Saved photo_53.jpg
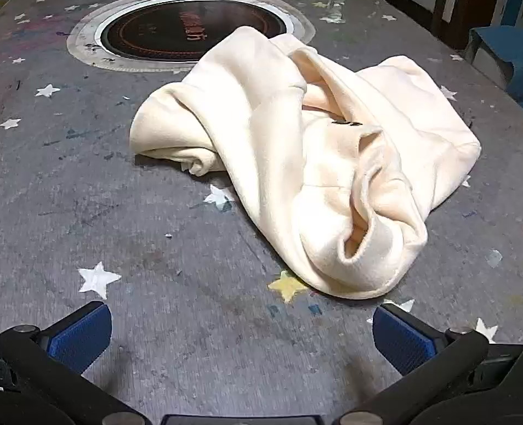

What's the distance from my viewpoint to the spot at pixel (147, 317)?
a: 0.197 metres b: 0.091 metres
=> a
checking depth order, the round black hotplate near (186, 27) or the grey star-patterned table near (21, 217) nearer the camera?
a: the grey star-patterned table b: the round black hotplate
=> a
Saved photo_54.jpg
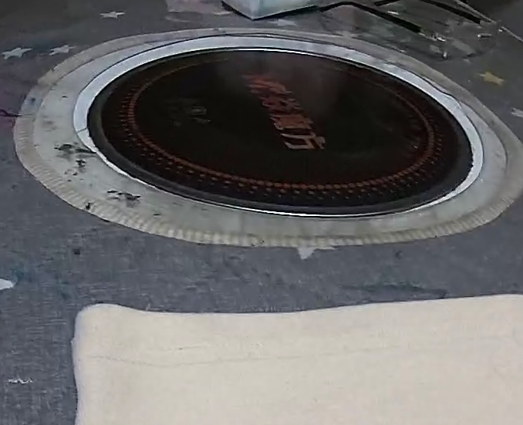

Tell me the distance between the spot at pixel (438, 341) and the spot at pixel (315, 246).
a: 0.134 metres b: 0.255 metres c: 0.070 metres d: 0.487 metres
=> c
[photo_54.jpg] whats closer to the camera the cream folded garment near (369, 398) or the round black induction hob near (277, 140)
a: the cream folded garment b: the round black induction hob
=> a
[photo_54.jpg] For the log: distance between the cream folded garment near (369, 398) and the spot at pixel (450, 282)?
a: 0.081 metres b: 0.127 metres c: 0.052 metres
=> a
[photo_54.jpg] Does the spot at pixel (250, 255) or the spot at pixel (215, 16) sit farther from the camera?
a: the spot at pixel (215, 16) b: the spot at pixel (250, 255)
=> a
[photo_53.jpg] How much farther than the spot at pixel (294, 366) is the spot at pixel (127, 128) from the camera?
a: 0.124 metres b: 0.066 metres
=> a
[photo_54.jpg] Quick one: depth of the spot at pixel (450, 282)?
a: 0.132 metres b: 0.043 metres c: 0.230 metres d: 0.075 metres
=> c
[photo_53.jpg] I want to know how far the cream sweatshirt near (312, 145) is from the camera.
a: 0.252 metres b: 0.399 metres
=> a
